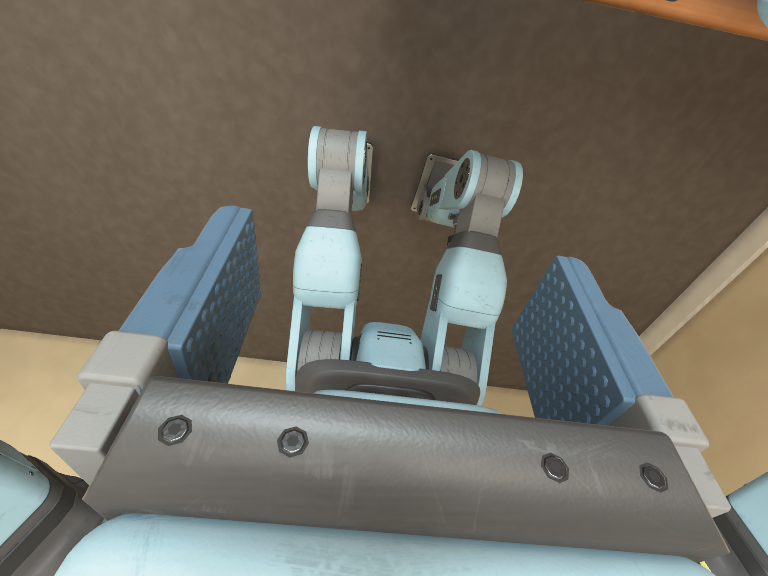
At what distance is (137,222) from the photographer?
1542 mm

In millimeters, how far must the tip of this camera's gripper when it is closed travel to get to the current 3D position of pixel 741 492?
481

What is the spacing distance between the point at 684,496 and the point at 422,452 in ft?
0.15

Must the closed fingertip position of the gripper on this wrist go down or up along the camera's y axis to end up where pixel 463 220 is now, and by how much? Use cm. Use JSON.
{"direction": "up", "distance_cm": 15.1}

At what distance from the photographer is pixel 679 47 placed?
1.07 meters

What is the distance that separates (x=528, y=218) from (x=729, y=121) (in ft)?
2.13

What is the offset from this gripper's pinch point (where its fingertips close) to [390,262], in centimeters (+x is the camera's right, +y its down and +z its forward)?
(2.3, -10.6, 151.6)

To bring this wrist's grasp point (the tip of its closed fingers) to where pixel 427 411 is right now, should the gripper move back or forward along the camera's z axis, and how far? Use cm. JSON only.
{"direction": "back", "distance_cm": 6.4}

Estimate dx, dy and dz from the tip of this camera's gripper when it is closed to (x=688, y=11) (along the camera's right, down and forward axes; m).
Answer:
(0.325, -0.296, 0.283)

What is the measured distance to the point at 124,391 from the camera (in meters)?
0.07

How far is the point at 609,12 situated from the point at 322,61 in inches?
31.25

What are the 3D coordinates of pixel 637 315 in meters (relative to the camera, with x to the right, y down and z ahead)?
(1.214, 0.132, 1.831)

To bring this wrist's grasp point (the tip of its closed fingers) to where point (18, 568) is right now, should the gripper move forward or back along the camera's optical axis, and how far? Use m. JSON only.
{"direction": "forward", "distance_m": 0.151}

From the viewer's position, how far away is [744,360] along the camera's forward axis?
1.44 meters

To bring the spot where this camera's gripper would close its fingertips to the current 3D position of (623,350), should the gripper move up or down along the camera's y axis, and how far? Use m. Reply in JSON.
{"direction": "down", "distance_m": 0.019}

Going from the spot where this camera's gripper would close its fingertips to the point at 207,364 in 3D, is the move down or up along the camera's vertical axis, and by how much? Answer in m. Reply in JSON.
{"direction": "down", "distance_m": 0.022}

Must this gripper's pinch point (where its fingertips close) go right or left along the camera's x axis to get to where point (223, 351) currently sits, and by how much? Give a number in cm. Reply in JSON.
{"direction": "left", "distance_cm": 4.8}

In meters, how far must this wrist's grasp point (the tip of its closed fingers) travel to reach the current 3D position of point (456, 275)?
0.68

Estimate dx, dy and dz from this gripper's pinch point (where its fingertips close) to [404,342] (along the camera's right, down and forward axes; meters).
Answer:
(0.038, 0.118, 0.666)

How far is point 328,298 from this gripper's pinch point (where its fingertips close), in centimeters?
66.4
